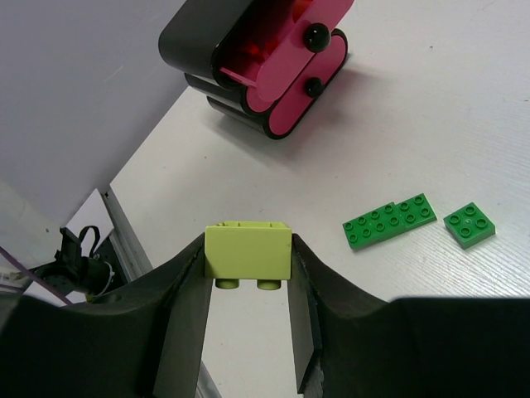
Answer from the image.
To pick up the small square, how wide is it across? Report lengths in centimetres. Number only. -> 3.4
Find the depth of the cabinet. Report lengths in centimetres. Number only. -> 42.8
What's farther from the viewpoint: the long strip or the held brick? -> long strip
